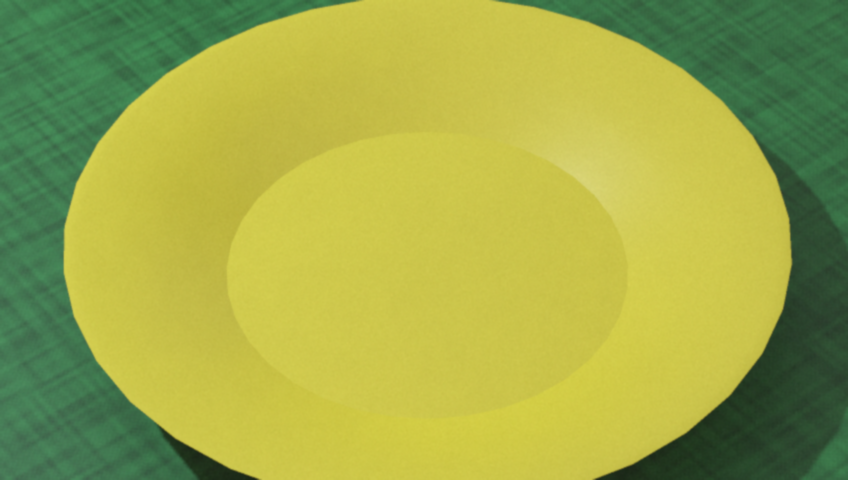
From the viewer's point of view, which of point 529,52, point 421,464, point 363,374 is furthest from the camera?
point 529,52

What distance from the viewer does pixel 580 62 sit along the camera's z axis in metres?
0.57

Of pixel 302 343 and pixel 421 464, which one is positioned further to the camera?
pixel 302 343

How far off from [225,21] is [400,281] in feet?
0.37

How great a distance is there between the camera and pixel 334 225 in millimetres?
542

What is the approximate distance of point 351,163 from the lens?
558 mm

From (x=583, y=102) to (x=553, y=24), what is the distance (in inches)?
0.98

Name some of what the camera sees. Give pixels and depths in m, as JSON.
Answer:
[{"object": "plate", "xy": [427, 247], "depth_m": 0.537}]

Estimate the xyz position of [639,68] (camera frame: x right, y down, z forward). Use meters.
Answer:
(0.055, -0.043, 0.564)

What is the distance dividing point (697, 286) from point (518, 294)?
0.139 ft

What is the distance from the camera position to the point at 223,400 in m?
0.49

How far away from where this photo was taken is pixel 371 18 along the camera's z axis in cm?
57.8

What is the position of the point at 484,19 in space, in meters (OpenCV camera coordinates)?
(0.016, -0.057, 0.578)

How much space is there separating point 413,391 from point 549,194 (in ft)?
0.24

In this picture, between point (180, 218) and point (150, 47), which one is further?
point (150, 47)

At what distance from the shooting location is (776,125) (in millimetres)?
574

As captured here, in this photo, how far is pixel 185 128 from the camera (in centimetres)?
55.2

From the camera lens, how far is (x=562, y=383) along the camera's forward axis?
1.657 ft
